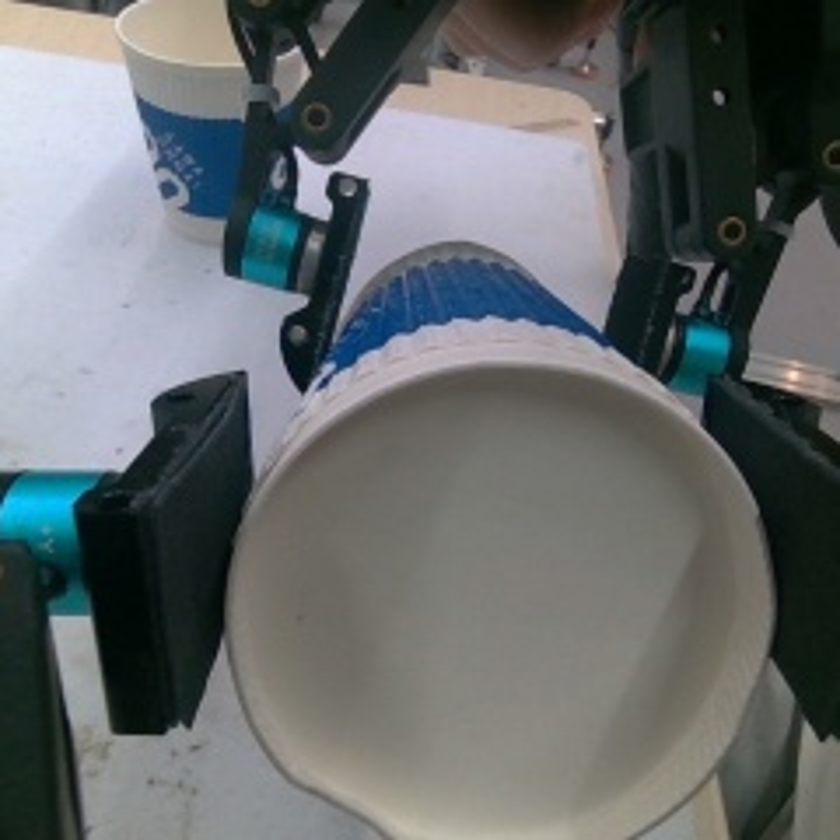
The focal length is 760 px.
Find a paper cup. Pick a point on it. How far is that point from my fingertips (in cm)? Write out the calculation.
Where the fingertips would meet: at (471, 469), depth ≈ 11.4 cm
Paper cup: at (502, 596), depth ≈ 8.3 cm
Forward = object depth - fingertip depth = 8.3 - 11.4 = -3.1 cm
Right of the fingertips ≈ 0.1 cm
Down from the fingertips ≈ 1.2 cm
Total distance = √(forward² + right² + down²) = √((-3.1)² + 0.1² + 1.2²) = 3.3 cm
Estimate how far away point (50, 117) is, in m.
0.428
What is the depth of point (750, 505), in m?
0.080
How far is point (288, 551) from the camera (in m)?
0.081
